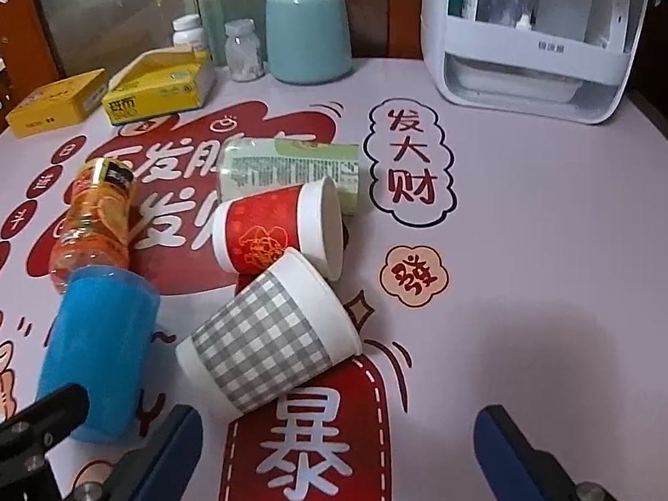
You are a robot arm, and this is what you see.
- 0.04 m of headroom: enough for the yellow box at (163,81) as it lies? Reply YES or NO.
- NO
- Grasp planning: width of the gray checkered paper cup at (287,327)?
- It's about 0.058 m across.
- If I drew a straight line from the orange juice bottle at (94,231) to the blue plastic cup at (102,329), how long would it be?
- Around 0.088 m, point to point.
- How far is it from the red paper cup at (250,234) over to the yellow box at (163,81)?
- That's roughly 0.328 m.
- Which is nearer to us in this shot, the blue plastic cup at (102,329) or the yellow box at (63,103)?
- Should be the blue plastic cup.
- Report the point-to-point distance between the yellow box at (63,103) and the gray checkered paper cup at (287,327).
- About 0.553 m apart.
